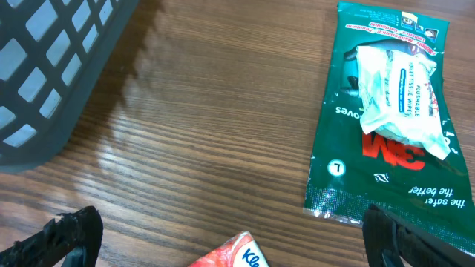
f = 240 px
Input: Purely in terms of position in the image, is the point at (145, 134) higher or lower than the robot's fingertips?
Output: Higher.
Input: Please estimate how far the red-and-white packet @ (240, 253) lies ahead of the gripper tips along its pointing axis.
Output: 4.8 cm.
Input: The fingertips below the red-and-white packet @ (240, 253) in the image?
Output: No.
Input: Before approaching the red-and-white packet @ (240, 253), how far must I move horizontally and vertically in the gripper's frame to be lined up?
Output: Right 0.2 cm; down 8.3 cm.
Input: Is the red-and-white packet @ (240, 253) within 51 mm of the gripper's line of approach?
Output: No.
